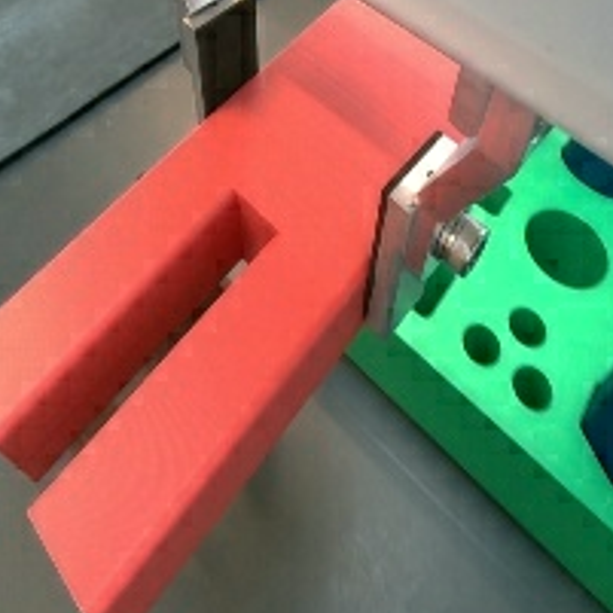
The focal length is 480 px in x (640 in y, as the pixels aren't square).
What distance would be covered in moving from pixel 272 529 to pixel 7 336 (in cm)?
19.1

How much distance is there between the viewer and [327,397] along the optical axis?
316 millimetres

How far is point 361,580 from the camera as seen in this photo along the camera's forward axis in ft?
0.871

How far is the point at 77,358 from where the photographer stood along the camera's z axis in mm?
118

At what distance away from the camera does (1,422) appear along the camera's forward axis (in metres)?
0.110

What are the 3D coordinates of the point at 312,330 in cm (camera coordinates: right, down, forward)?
(0.1, 0.5, 11.9)

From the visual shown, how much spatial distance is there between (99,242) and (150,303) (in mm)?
19

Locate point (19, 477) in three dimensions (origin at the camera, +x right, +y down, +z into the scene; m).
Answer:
(-0.174, 0.078, 0.277)

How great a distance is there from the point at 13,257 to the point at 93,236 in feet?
0.908

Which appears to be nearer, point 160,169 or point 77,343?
point 77,343

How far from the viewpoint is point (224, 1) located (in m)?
0.142

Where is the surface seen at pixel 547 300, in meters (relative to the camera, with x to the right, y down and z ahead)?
(0.148, -0.003, 0.300)

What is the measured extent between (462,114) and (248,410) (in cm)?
6.9

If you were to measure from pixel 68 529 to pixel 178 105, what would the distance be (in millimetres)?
394

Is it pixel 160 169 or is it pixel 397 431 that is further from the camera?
pixel 397 431

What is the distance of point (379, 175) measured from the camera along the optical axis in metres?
0.138

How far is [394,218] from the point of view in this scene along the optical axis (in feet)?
0.366

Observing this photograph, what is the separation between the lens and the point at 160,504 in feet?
0.332

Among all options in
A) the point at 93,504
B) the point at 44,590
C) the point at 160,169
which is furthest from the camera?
the point at 44,590

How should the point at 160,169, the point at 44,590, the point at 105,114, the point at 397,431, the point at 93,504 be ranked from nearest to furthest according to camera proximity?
the point at 93,504, the point at 160,169, the point at 44,590, the point at 397,431, the point at 105,114

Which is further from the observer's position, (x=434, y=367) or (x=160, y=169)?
(x=434, y=367)

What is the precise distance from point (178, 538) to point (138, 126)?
381mm

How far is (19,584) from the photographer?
9.90 inches
